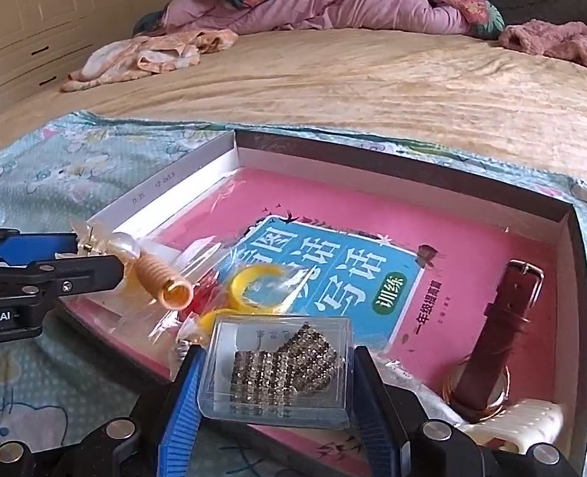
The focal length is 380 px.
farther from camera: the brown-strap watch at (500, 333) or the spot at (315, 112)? The spot at (315, 112)
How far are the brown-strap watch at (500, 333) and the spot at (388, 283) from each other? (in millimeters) 101 millimeters
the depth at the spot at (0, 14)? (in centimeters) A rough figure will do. 136 centimeters
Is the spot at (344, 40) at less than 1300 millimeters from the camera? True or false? True
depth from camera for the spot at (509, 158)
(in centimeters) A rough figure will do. 36 centimeters
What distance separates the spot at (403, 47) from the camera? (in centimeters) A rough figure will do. 91 centimeters
